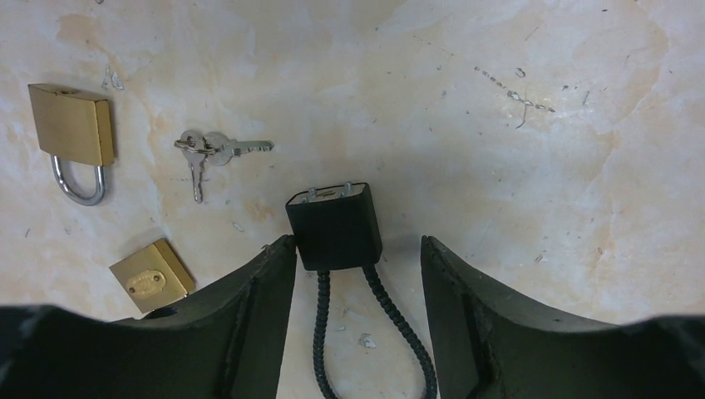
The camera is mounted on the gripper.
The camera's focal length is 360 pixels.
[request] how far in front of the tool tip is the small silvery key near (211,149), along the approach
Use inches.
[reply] approx. 1.6in
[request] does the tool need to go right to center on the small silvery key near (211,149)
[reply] no
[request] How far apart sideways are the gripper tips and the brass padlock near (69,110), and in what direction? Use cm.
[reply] left by 12.9cm
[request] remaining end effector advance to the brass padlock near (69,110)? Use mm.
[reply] approx. 51mm
